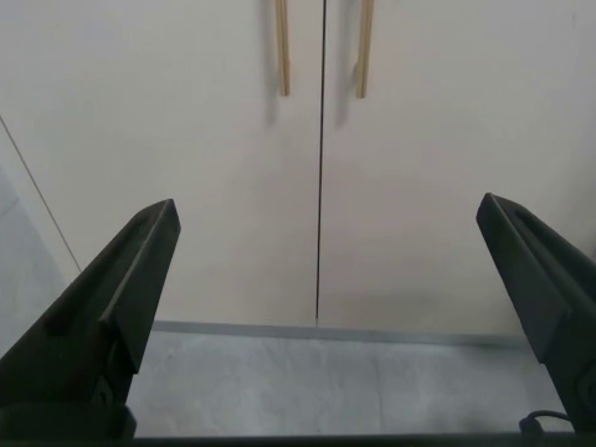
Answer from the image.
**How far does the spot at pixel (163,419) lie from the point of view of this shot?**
72.0 centimetres, roughly.

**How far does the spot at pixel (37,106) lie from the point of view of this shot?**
47.9 centimetres, roughly.

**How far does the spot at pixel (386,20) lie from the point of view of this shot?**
39.9 centimetres, roughly.

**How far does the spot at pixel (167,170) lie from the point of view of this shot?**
53.0 centimetres, roughly.

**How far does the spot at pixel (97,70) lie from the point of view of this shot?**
44.7 centimetres, roughly.

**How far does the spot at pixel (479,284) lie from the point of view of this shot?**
64.6 centimetres, roughly.

